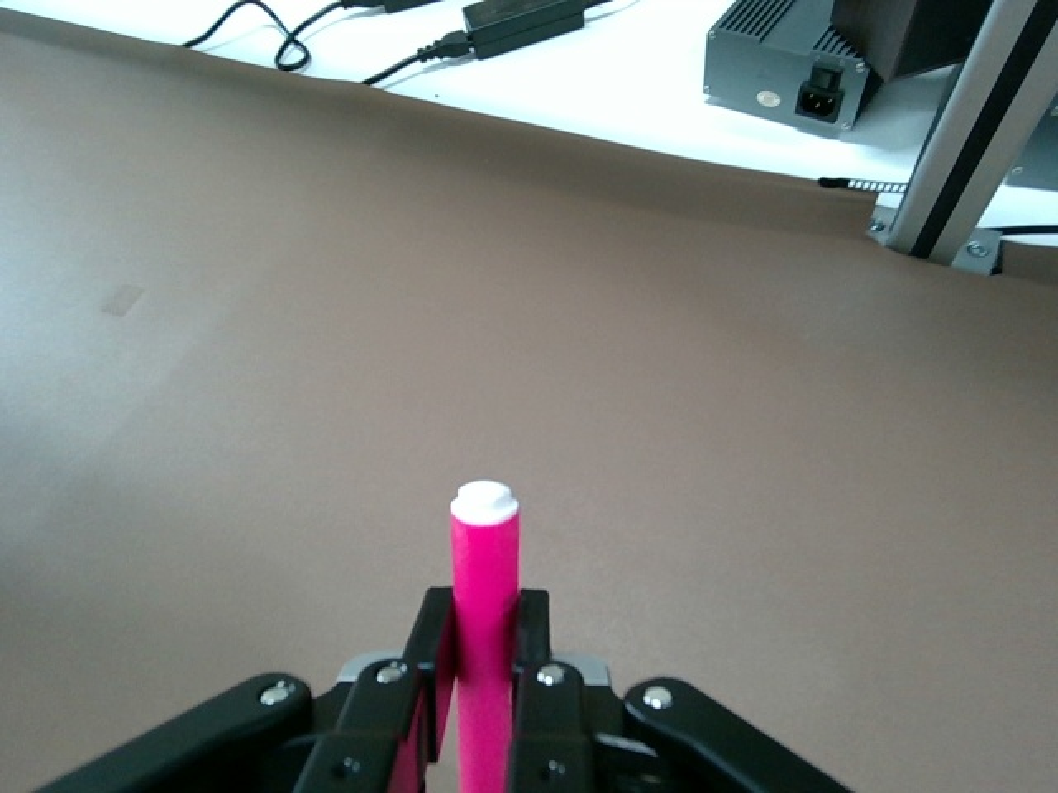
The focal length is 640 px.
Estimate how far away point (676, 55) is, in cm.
56.6
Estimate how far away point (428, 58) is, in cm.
61.3
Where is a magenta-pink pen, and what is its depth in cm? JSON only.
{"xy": [483, 508], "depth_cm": 13.9}
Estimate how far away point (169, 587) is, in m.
0.371
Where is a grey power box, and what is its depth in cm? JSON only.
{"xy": [781, 66], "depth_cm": 46.8}
